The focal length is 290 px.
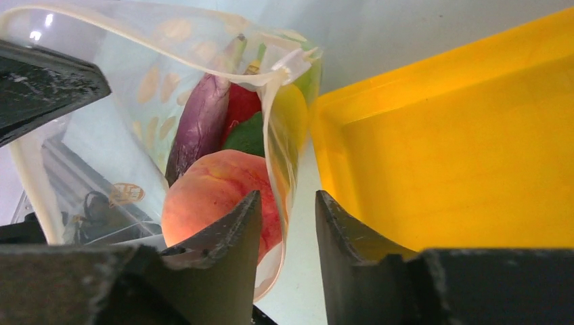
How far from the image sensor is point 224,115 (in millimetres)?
245

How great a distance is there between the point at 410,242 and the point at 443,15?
0.230m

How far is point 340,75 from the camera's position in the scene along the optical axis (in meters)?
0.330

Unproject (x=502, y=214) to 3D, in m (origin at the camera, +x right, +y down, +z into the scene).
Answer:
(0.185, 0.044, 0.250)

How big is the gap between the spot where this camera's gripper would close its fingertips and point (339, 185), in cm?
13.8

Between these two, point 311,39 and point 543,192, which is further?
point 311,39

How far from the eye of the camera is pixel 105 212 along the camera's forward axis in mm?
460

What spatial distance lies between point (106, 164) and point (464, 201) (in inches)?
20.15

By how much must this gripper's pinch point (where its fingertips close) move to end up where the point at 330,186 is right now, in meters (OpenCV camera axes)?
(0.038, 0.003, 0.115)

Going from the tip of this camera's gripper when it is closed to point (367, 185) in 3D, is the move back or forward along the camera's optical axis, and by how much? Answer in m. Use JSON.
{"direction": "forward", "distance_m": 0.149}

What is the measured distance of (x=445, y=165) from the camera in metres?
0.272

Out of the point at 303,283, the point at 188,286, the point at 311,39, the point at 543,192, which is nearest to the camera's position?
the point at 188,286

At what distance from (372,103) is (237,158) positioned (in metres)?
0.163

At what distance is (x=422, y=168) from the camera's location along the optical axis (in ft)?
0.921

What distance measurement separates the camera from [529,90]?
252mm

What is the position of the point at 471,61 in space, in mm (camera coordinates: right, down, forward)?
(148, -83, 235)

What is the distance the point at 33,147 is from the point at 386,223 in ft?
0.898

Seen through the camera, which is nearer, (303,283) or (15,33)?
(15,33)

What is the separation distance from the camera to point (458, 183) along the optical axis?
10.49 inches

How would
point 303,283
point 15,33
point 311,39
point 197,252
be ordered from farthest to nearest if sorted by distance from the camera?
point 311,39 > point 303,283 > point 15,33 > point 197,252

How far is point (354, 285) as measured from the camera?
0.066 meters

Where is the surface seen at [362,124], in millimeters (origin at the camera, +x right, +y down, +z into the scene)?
(77, -42, 308)

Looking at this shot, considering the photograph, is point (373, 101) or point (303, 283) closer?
point (373, 101)

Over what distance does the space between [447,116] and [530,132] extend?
66 millimetres

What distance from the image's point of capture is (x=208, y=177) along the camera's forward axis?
164 mm

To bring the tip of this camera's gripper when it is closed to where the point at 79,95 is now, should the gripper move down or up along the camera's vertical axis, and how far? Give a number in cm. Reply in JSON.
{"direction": "up", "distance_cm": 4.9}

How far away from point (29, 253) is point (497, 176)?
0.307m
